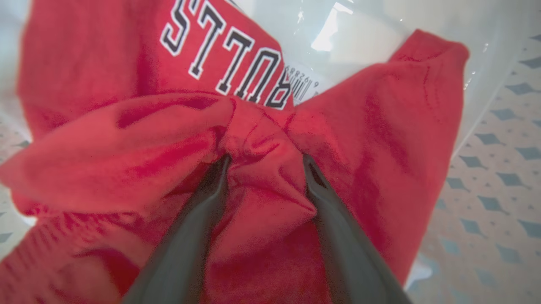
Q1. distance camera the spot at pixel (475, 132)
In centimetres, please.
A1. 13.6 cm.

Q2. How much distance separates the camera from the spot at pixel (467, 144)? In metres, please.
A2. 0.137 m.

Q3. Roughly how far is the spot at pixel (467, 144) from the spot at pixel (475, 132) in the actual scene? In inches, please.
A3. 0.4 in.

